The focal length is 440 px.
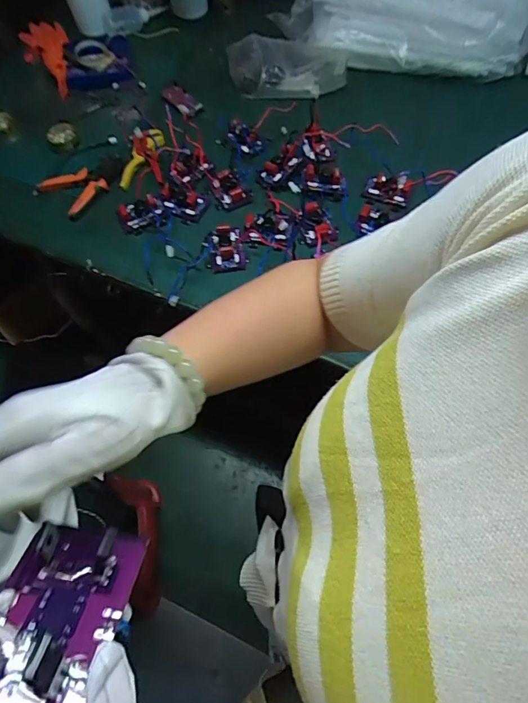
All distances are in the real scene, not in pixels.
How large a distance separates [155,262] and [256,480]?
761mm

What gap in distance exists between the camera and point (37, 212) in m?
0.885

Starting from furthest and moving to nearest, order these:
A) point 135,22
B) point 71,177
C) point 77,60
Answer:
point 135,22 → point 77,60 → point 71,177

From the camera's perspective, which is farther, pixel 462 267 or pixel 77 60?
pixel 77 60

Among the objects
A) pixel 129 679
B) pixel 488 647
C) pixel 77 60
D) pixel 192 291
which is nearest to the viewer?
pixel 488 647

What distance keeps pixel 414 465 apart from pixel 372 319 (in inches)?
5.47

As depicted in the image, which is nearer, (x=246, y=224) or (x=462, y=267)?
(x=462, y=267)

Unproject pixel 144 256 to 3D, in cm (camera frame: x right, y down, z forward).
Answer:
(-23.3, -18.5, 85.4)

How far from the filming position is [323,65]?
0.990 m

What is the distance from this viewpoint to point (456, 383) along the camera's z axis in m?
0.213

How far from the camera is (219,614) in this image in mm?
1194

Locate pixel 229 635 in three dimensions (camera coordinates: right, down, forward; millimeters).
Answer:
(-92, 769, 1182)

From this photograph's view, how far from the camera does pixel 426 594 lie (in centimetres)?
18.7

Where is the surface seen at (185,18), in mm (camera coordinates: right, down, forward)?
(-206, -876, 1148)

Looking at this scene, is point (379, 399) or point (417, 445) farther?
point (379, 399)

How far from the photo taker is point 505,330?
0.662ft

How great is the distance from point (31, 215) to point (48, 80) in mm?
454

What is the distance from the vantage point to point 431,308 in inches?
9.40

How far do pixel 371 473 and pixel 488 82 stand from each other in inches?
45.40

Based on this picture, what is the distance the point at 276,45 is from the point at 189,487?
1170mm

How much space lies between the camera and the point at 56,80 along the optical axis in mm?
1068

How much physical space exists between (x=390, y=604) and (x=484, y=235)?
0.181 metres

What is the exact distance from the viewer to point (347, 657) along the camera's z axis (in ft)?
0.663
